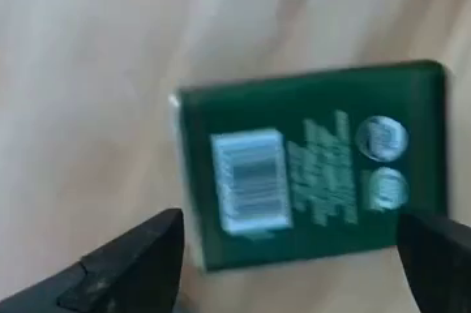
**Question:** How far should you strafe to line up with the green rectangular tin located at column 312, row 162? (Unit: inches)
**Answer:** right by 0.4 inches

**Question:** Please report the up or down distance, in the wrist camera image, between the gripper's pointing line and the green rectangular tin. (Unit: inches)
**Answer:** up by 0.4 inches

